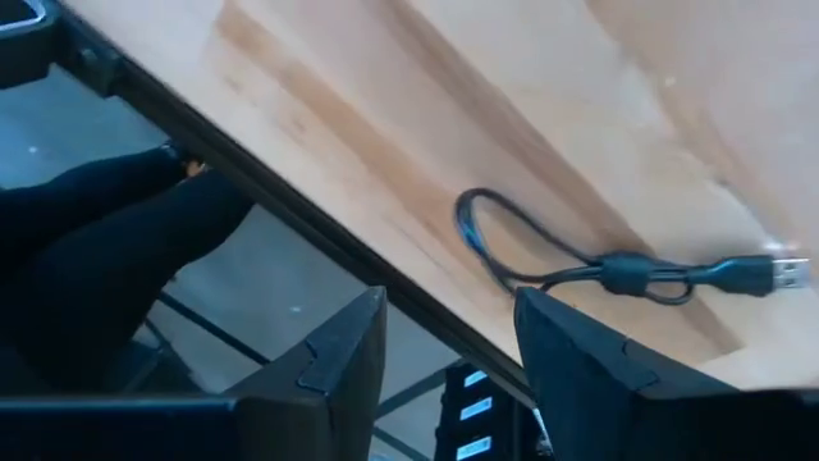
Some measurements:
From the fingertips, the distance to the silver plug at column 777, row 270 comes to 16.0 cm.
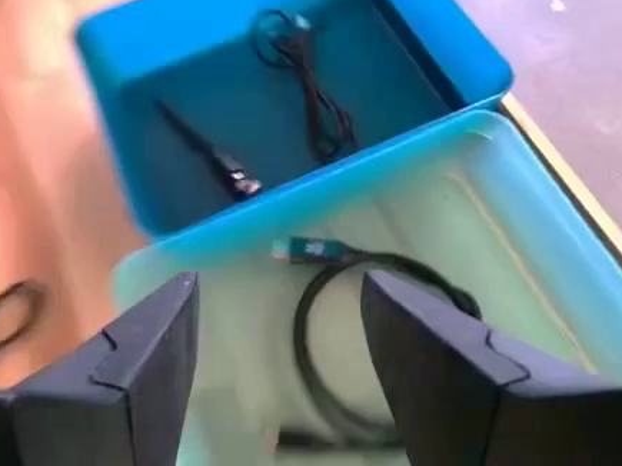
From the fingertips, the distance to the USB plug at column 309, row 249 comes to 21.0 cm.
